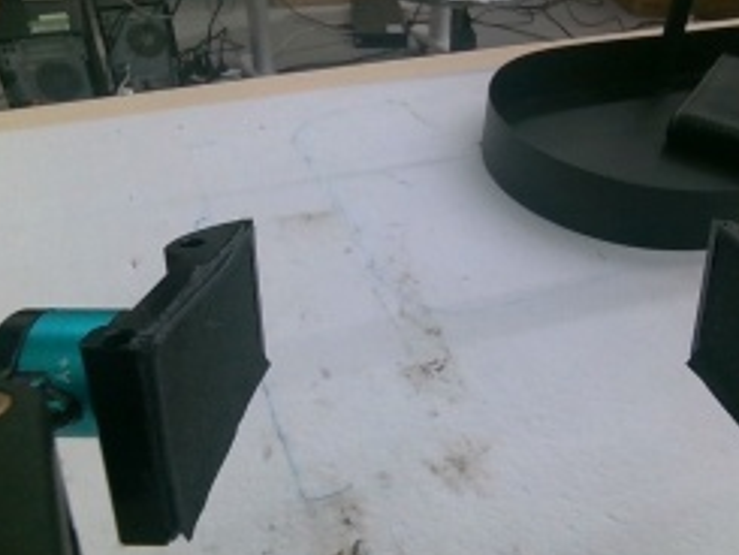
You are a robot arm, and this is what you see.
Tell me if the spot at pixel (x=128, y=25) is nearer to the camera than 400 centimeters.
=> yep
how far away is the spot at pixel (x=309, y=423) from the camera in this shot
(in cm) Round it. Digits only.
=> 20
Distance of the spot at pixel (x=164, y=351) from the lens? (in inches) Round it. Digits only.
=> 3
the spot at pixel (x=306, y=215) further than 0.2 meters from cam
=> yep
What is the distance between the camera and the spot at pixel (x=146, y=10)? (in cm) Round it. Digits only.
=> 149
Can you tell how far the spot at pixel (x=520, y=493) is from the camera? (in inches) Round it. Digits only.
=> 7
